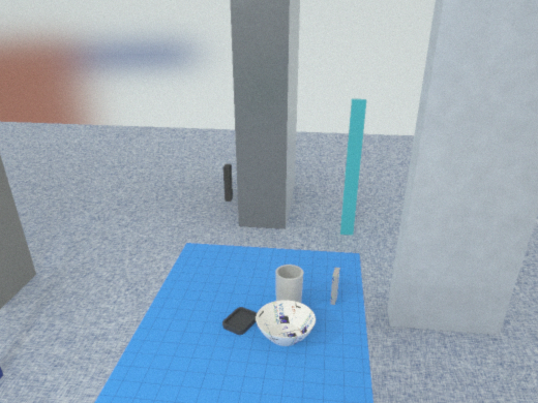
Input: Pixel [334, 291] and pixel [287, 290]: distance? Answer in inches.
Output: 4.8
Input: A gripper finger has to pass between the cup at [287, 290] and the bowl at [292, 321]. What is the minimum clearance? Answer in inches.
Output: 0.3
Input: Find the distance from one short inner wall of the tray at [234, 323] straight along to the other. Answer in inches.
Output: 2.5
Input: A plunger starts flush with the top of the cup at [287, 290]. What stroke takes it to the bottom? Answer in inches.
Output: 3.6
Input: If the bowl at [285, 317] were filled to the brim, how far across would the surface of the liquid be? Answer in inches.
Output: 4.9
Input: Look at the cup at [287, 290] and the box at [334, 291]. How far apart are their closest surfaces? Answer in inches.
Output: 2.7
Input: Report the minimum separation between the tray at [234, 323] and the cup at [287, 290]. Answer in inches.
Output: 2.1
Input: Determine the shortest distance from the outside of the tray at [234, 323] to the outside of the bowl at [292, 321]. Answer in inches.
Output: 1.1
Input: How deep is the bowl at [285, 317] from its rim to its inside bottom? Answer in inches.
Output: 1.7
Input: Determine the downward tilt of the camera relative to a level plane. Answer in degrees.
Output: 24
